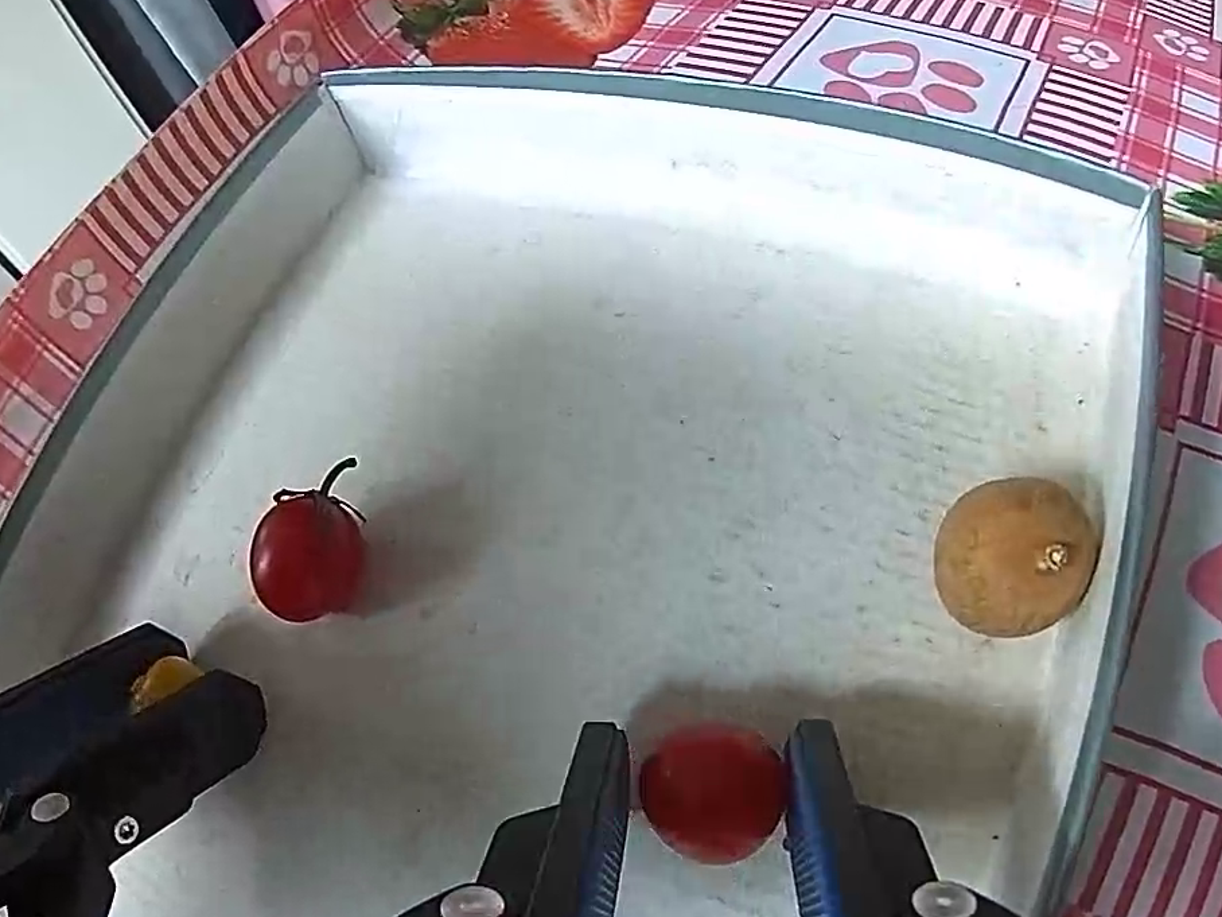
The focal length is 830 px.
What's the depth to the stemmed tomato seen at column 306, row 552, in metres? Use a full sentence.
The stemmed tomato seen at column 306, row 552 appears at a camera distance of 0.136 metres.
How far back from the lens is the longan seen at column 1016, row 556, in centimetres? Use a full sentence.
The longan seen at column 1016, row 556 is at a depth of 11.5 centimetres.
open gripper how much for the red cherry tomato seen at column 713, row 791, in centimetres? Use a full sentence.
Edge to edge, the red cherry tomato seen at column 713, row 791 spans 2.1 centimetres.
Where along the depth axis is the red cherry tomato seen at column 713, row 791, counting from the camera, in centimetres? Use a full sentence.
In camera coordinates, the red cherry tomato seen at column 713, row 791 has a depth of 11.2 centimetres.
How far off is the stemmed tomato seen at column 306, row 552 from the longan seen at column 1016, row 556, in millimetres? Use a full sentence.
From the longan seen at column 1016, row 556 to the stemmed tomato seen at column 306, row 552 it is 118 millimetres.
